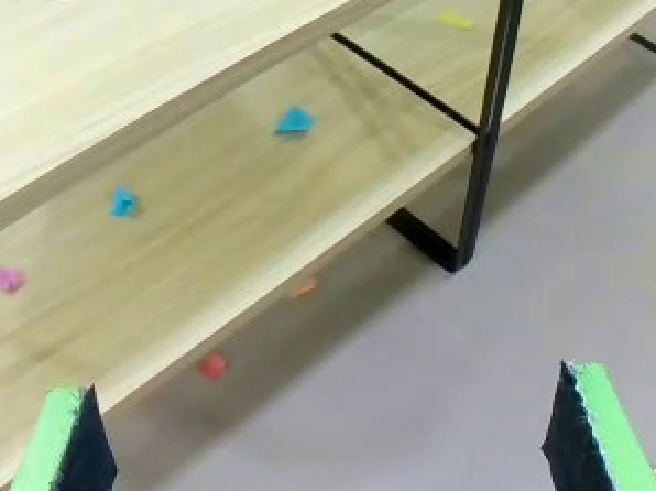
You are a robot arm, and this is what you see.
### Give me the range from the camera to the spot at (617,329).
64.2 cm

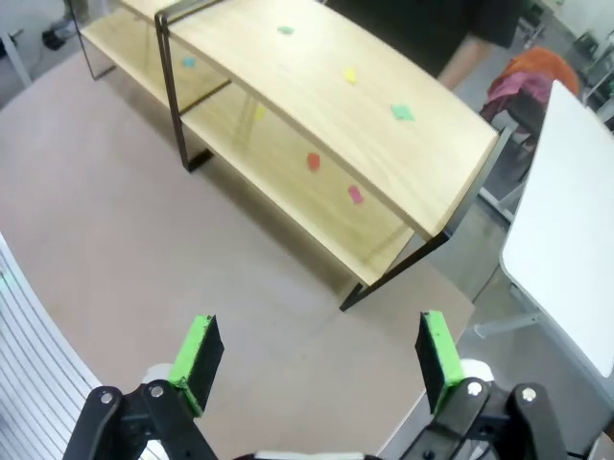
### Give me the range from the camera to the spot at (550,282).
69.5 cm

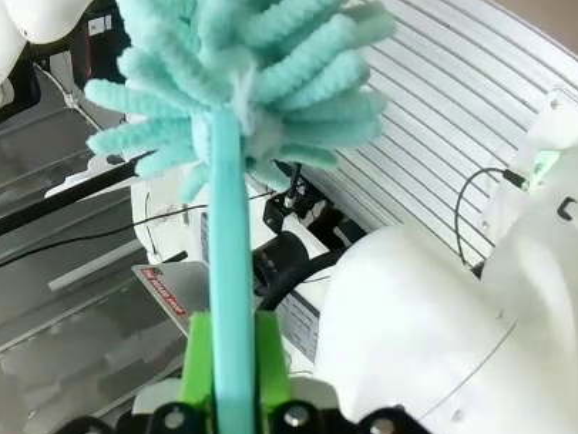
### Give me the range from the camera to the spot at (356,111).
15.4 cm

